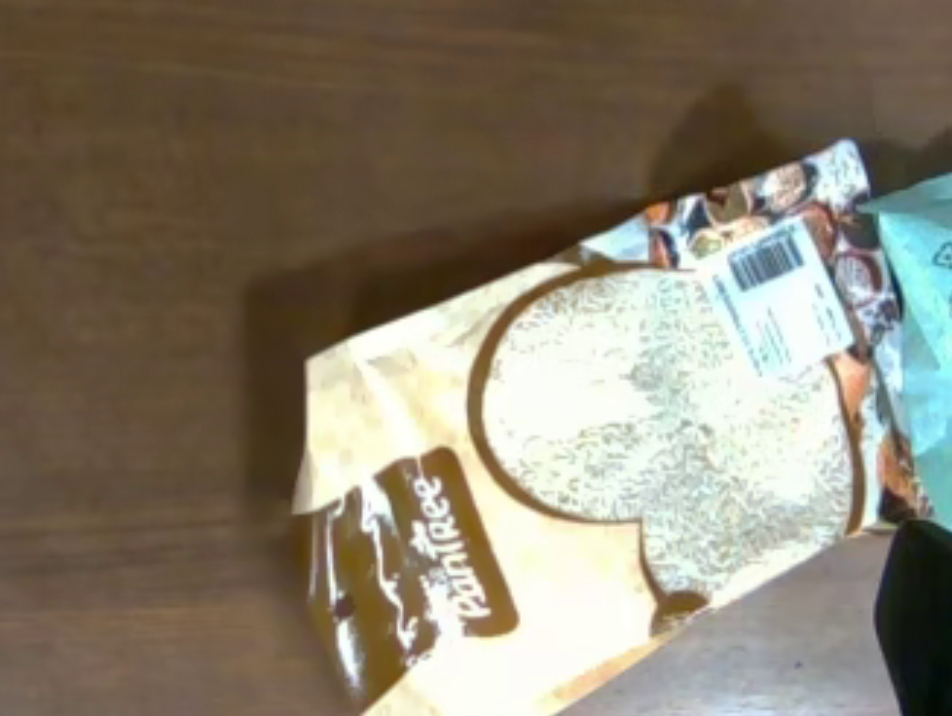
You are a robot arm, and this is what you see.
Left or right of the gripper: the brown pouch? right
Ignoring left-right and up-down, how far ahead of the fingers along the approach axis is the brown pouch (centimeters)? Just the number. 19.2
